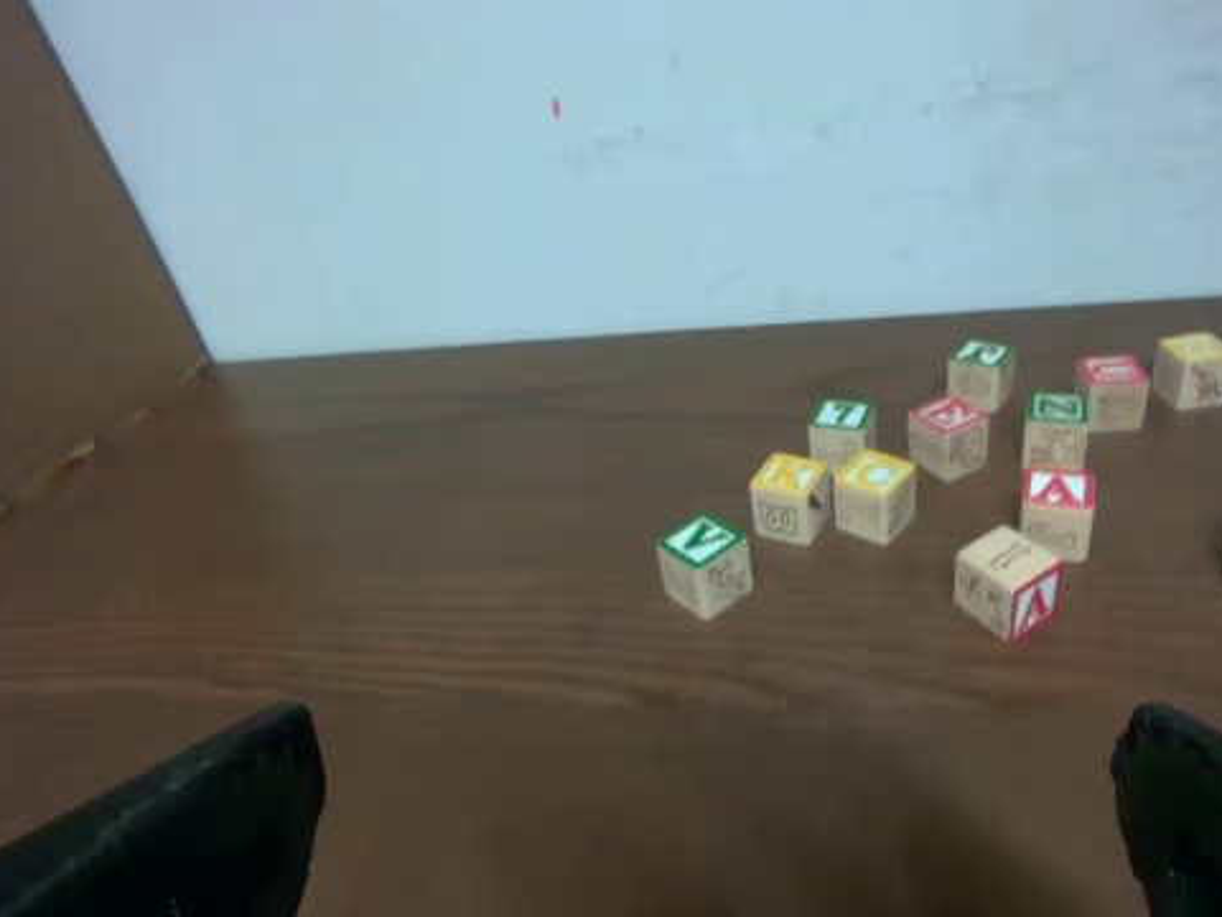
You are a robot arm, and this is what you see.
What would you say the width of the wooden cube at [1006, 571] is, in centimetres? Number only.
4.5
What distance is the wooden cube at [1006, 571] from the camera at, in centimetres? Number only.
32.5
